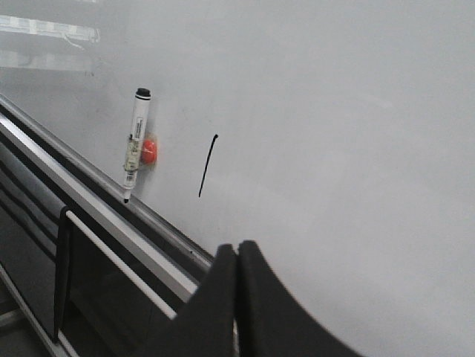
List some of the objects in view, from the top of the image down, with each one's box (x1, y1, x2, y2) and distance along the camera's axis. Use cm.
white marker pen: [123, 88, 151, 203]; 37.2 cm
red ball: [141, 139, 157, 164]; 40.0 cm

